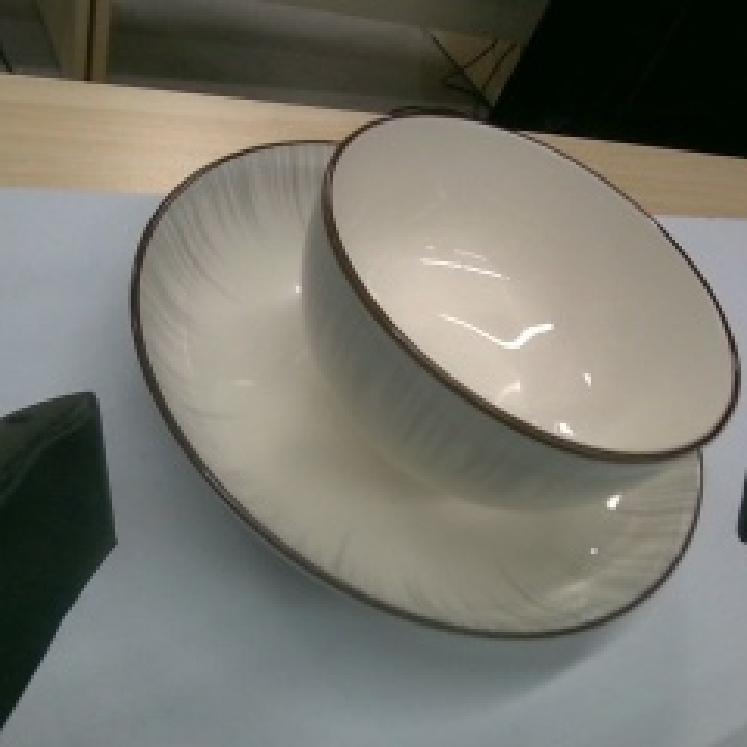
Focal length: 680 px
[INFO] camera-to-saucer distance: 185 millimetres
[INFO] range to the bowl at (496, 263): 211 millimetres
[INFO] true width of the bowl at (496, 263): 108 millimetres
